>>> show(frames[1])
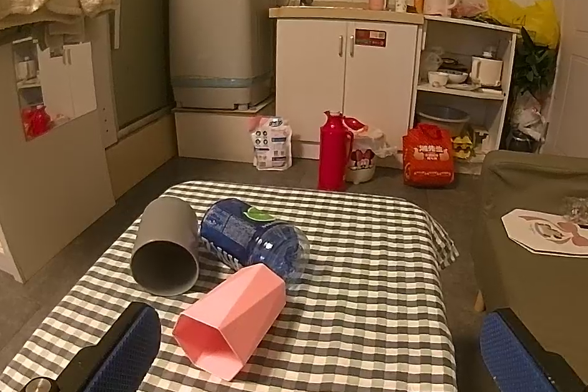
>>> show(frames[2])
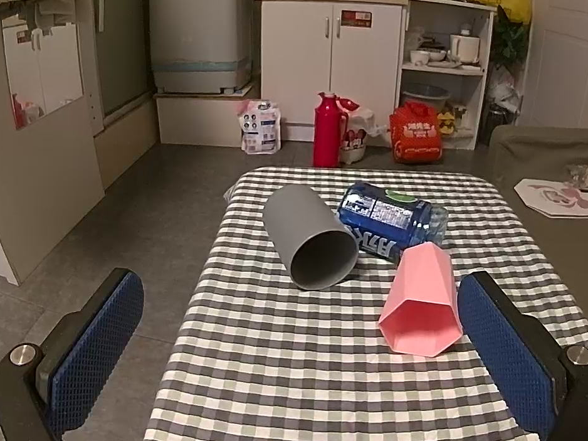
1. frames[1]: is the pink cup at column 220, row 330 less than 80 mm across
Yes
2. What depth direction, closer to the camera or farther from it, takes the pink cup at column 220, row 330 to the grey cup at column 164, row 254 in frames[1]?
Farther
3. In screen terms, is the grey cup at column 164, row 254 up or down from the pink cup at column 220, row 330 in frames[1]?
Up
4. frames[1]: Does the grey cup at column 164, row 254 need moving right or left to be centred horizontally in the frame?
Right
